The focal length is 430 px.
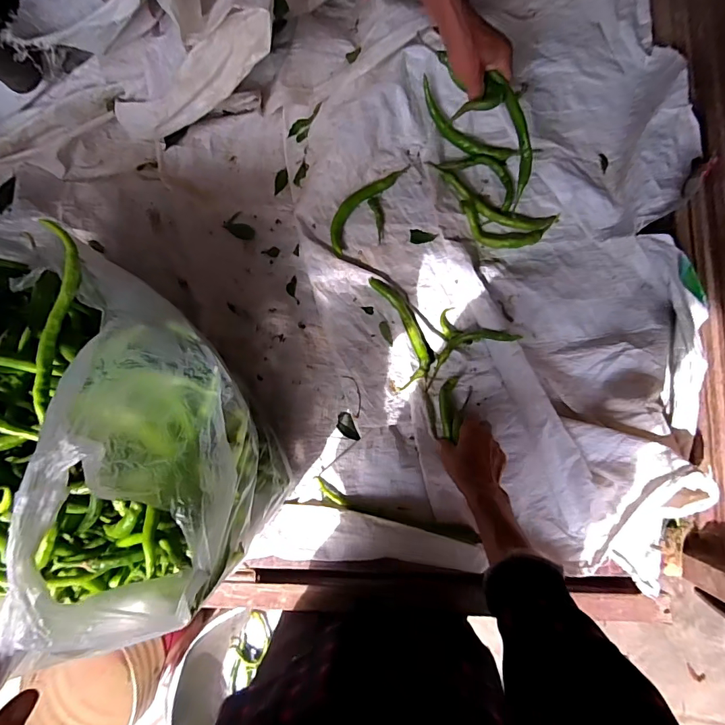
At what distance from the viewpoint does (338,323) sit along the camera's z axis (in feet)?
2.22

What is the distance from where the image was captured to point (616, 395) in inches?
25.05

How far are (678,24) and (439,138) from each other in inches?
15.63

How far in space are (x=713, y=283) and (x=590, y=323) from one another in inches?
6.41

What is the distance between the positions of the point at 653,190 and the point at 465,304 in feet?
0.98

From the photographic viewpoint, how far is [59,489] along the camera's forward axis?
23.3cm

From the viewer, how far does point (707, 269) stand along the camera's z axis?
62.3 cm

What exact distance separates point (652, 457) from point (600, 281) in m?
0.27

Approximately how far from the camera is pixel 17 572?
223 millimetres

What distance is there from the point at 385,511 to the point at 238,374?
31.5 centimetres

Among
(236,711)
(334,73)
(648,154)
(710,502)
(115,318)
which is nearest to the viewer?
(115,318)

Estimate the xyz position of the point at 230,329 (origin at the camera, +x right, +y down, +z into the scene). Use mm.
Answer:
(-212, -53, 699)

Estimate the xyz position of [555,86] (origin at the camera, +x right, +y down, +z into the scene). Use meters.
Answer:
(0.317, -0.454, 0.716)

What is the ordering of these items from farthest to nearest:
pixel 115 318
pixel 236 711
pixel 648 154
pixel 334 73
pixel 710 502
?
pixel 334 73, pixel 648 154, pixel 710 502, pixel 236 711, pixel 115 318

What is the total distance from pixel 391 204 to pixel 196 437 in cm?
51.0

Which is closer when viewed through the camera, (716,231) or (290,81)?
(716,231)

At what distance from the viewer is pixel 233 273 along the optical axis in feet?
2.31

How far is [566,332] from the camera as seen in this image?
67.1 centimetres

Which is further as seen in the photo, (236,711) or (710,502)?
(710,502)

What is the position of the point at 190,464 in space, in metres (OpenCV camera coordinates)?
(-0.138, 0.082, 0.348)

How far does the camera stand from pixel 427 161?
2.308 feet

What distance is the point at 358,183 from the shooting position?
70.7 centimetres
